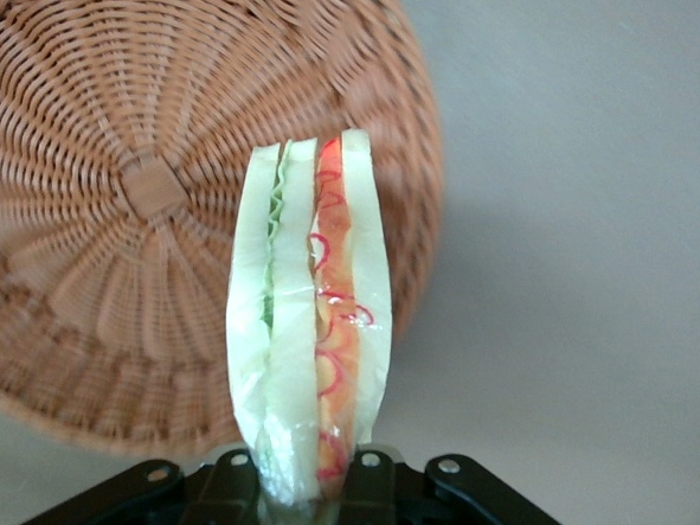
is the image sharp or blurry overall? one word Blurry
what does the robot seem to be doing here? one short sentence It seems to be picking up or placing a wrapped food item.
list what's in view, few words wrapped sandwich, round wicker basket, black gripper, grey surface
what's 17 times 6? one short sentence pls 17 times 6 is 102.
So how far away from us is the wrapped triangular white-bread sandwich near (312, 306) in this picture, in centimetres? about 13.3 cm
